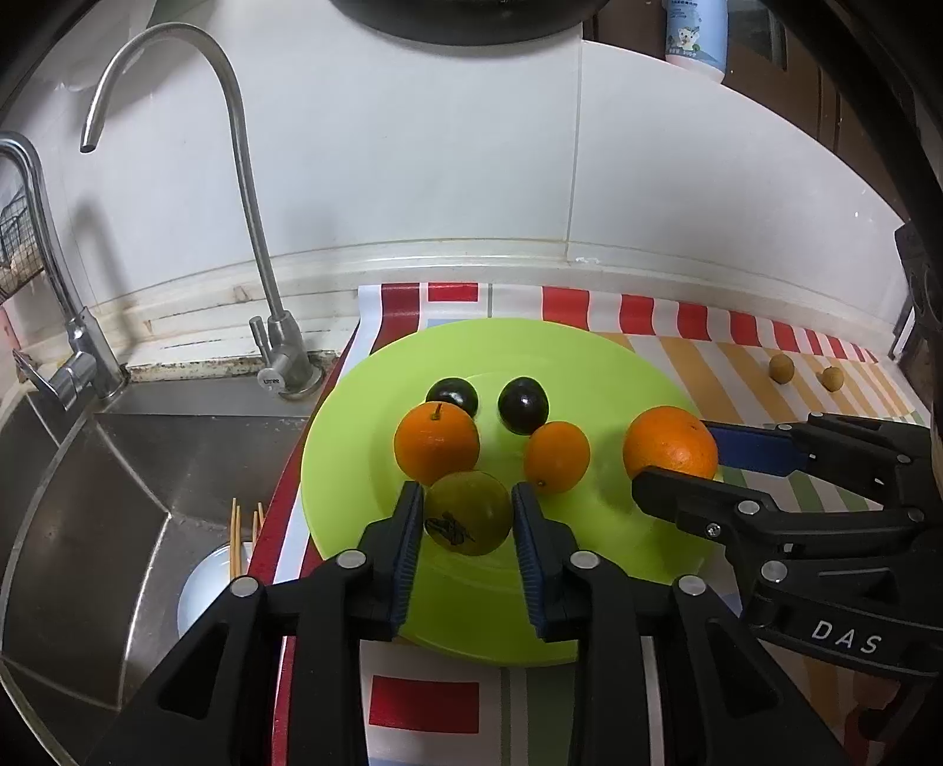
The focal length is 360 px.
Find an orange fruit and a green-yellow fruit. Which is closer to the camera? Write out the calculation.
Orange fruit: at (437, 437), depth ≈ 15.5 cm
Green-yellow fruit: at (466, 514), depth ≈ 10.6 cm
Comparison: 10.6 < 15.5
Answer: green-yellow fruit
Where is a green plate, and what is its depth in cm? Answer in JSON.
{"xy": [466, 607], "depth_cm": 11.9}
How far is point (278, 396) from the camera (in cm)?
25.4
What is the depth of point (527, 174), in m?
0.243
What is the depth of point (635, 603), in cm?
6.5
